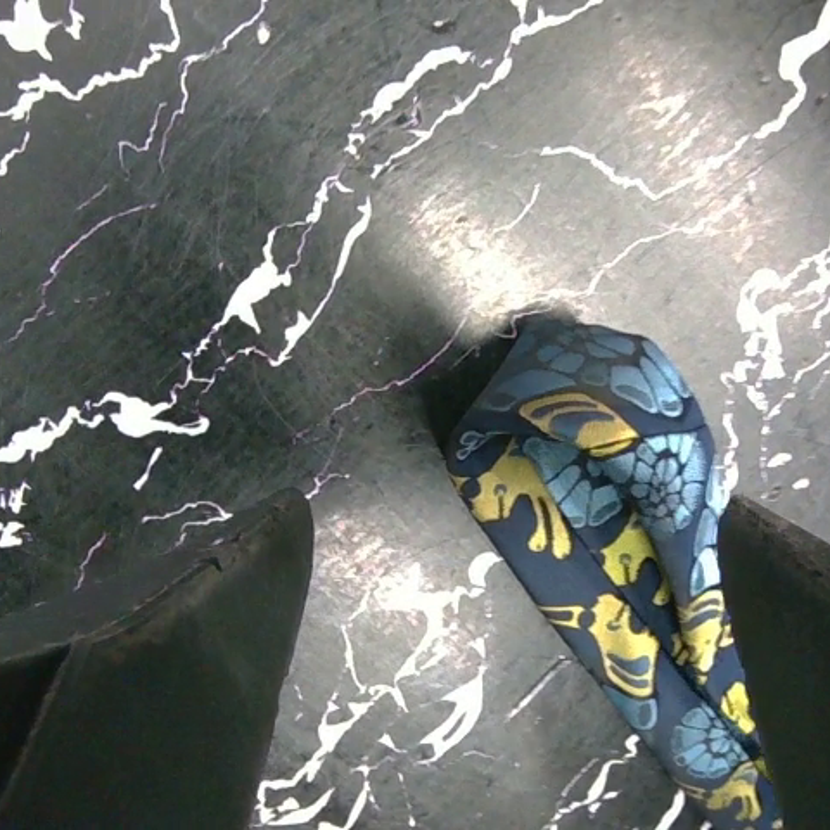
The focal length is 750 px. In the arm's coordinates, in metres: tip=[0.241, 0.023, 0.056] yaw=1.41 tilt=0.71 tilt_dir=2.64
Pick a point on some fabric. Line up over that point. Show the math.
Fabric: pixel (540, 483)
Going straight down, the gripper lands at: (471, 461)
Offset right in the image ≈ 0.018 m
Offset up in the image ≈ -0.007 m
Image right, in the arm's axes = (cos(yaw), sin(yaw)) = (cos(1.41), sin(1.41)) = (0.160, 0.987)
Image up, in the arm's axes = (-sin(yaw), cos(yaw)) = (-0.987, 0.160)
Move = offset right × image right + offset up × image up = 0.018 × (0.160, 0.987) + (-0.007) × (-0.987, 0.160) = (0.010, 0.017) m
Target = tip + move = (0.241, 0.023) + (0.010, 0.017) = (0.251, 0.040) m
Distance to move = √(0.010² + 0.017²) = 0.01972 m
Already lined up (within 0.02 m)? 0.01972 < 0.02, so yes
